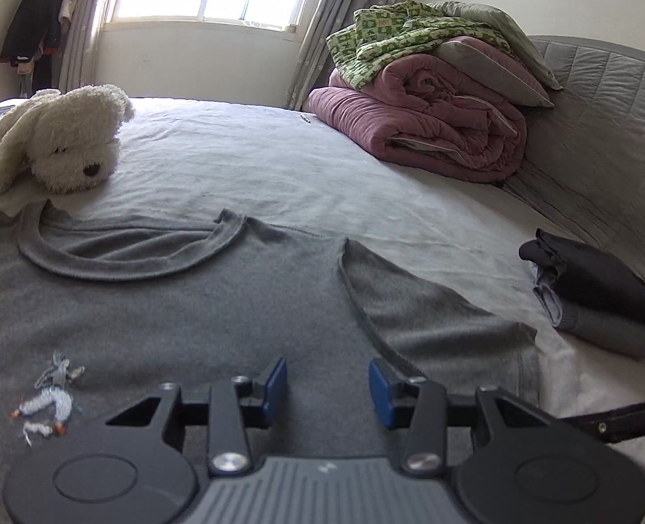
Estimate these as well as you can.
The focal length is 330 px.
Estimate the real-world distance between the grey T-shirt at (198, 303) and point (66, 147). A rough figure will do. 26 cm
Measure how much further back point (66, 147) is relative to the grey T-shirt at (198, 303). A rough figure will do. 7 cm
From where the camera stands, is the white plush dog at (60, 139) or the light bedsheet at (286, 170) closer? the white plush dog
